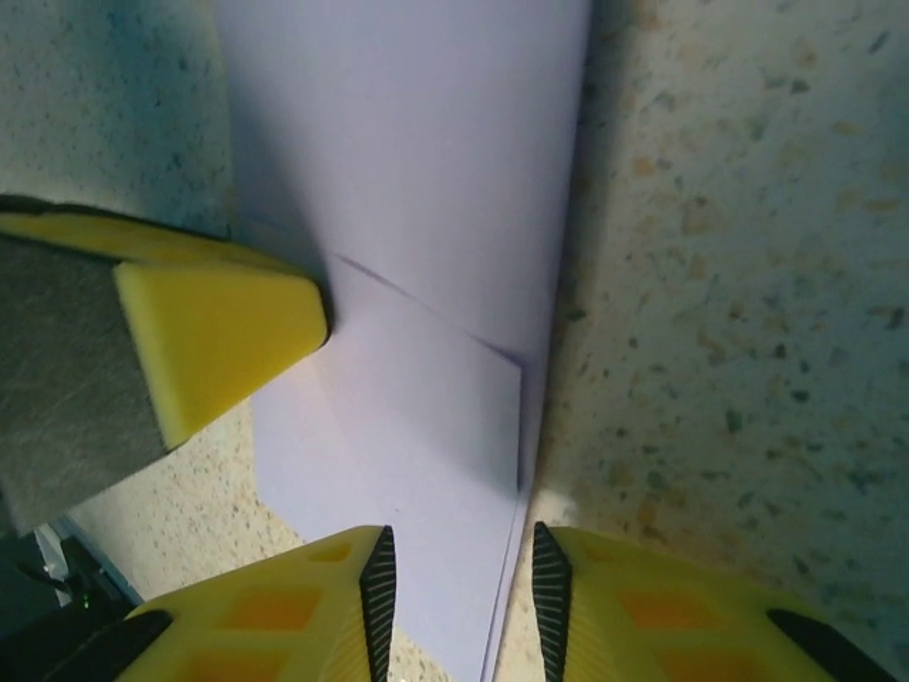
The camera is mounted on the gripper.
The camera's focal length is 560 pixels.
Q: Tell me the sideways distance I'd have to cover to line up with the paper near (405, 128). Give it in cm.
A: 1.0cm left
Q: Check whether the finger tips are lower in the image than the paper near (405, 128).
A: Yes
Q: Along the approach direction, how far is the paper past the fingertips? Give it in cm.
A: 3.5cm
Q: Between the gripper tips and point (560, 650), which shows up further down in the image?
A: Point (560, 650)
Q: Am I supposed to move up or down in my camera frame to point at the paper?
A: Up
